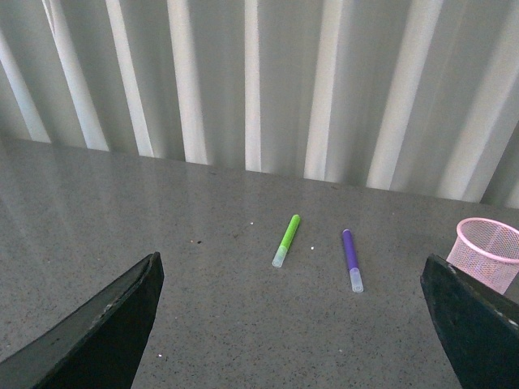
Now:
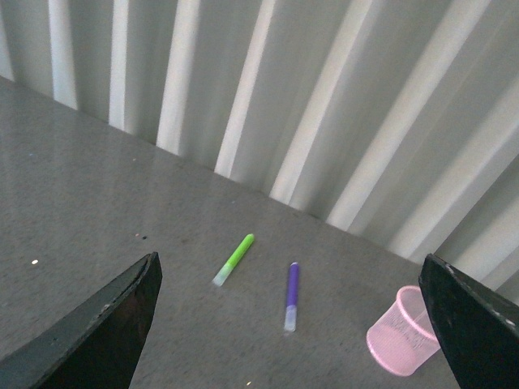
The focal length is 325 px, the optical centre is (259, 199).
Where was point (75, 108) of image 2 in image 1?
[107, 149]
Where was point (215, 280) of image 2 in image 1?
[274, 263]
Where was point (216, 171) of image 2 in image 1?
[247, 168]
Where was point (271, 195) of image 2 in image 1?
[305, 176]
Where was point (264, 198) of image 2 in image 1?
[300, 180]
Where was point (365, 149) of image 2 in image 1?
[384, 103]
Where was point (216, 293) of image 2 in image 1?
[279, 274]
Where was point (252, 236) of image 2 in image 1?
[298, 216]
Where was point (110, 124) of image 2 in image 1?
[141, 154]
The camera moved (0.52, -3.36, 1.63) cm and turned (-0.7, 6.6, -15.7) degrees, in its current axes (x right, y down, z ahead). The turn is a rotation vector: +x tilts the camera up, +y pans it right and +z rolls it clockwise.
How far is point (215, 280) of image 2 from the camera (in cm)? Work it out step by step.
Match in image 1: (274, 263)
Lens distortion: small
Corrected for the turn = (274, 263) rotated by (0.7, -6.6, 15.7) degrees = (220, 256)
Shift in y = 256 - 280 = -24 px
Pixels from centre = 256 - 199 = 57 px
Depth = (focal length × move down - pixels from centre × move ahead) / shift = (325 × (-3.36) - 57 × 1.63) / (-24) = (-1092 - 92.91) / (-24) = -1184.91 / (-24) = 49.4 cm
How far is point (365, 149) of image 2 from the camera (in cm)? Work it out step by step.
Match in image 1: (384, 103)
Lens distortion: small
Corrected for the turn = (384, 103) rotated by (0.7, -6.6, 15.7) degrees = (364, 134)
Shift in y = 134 - 149 = -15 px
Pixels from centre = 134 - 199 = -65 px
Depth = (focal length × move down - pixels from centre × move ahead) / shift = (325 × (-3.36) - (-65) × 1.63) / (-15) = (-1092 - (-105.95)) / (-15) = -986.05 / (-15) = 65.7 cm
